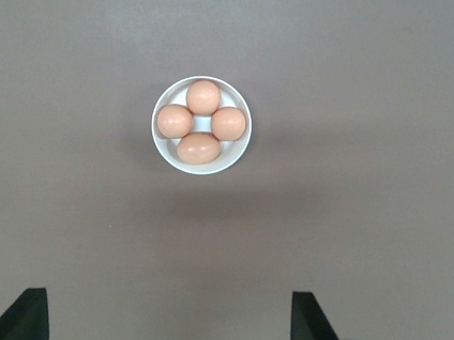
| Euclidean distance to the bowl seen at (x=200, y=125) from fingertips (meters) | 0.380 |
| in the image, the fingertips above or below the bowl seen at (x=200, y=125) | below |
